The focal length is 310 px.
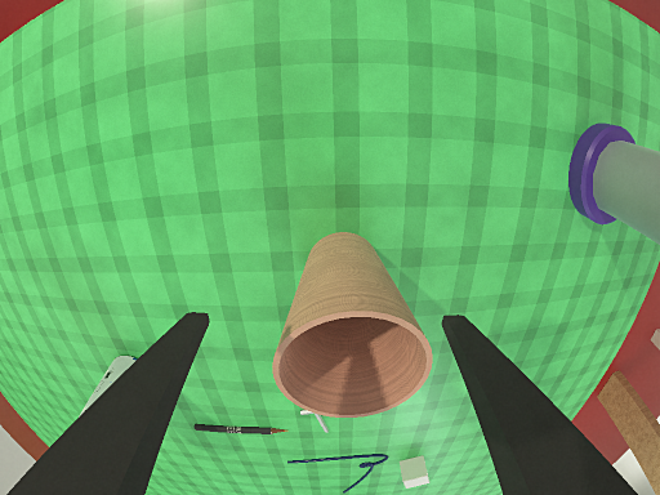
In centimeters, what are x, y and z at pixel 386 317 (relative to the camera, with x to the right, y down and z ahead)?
(2.3, 2.9, 12.4)

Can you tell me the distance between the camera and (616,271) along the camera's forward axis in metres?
0.248

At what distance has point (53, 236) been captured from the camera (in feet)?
0.726

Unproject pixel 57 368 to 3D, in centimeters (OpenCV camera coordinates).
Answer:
(-39.7, 17.6, 30.8)

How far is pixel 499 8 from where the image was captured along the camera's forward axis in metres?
0.152

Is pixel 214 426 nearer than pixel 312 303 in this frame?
No

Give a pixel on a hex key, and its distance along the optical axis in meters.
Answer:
(319, 418), 0.316 meters

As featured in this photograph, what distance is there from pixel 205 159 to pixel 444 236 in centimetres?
18.4

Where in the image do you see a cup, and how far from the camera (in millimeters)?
(349, 347), 196 millimeters

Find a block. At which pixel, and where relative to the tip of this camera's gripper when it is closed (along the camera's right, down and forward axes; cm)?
(414,472), offset (12.3, 30.0, 26.0)

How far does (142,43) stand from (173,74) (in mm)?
39

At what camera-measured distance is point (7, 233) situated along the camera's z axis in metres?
0.218

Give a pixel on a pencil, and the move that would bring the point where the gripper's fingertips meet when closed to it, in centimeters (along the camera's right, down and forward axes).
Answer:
(237, 429), offset (-11.2, 20.1, 23.1)

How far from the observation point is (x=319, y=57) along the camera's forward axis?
173mm

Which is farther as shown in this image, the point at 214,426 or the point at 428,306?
the point at 214,426

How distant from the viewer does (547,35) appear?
15.7cm

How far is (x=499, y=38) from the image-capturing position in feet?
0.532

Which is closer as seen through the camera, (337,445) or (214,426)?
(214,426)

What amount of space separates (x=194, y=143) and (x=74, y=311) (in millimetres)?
246

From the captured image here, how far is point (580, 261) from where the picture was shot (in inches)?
9.47

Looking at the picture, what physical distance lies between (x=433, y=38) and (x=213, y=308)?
270 millimetres
